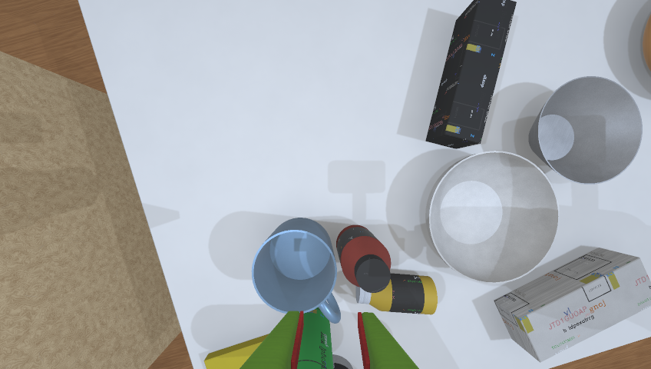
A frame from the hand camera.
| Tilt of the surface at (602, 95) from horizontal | 58° |
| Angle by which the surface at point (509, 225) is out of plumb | 58° |
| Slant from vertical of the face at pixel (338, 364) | 1° |
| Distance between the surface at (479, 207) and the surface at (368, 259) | 20 centimeters |
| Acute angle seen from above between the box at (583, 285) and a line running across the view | 26° |
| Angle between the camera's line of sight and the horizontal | 88° |
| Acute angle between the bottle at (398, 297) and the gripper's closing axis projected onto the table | 5° |
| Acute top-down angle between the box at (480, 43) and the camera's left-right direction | 76° |
